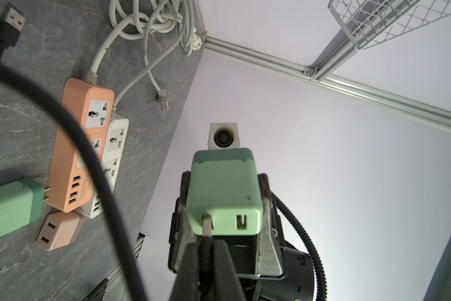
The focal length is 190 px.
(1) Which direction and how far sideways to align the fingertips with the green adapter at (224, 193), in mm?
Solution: Something like 12 mm to the right.
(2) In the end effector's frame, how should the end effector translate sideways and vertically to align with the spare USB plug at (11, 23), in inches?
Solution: Go 6.0 in to the left and 3.8 in up.
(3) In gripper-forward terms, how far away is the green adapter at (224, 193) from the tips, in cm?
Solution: 1.0 cm ahead.
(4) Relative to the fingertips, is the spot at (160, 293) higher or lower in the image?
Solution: The spot at (160, 293) is lower in the image.
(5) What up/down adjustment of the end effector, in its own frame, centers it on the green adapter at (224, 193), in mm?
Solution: The up/down move of the end effector in its own frame that lines it up with the green adapter at (224, 193) is 26 mm up.
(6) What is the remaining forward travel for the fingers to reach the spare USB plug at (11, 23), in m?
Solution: 0.120 m along the approach axis.
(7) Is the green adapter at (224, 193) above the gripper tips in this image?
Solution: Yes.
